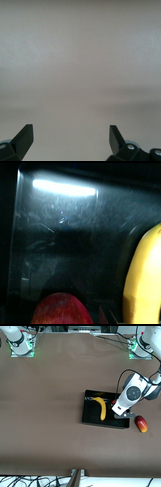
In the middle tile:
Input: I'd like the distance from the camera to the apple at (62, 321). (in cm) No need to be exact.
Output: About 15 cm from the camera.
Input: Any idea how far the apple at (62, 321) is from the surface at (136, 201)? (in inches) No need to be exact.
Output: About 6 in.
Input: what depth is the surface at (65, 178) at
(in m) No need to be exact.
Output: Somewhere near 0.18 m.
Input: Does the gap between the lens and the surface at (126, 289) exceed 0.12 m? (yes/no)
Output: Yes
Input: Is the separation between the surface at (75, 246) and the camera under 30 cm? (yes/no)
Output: Yes
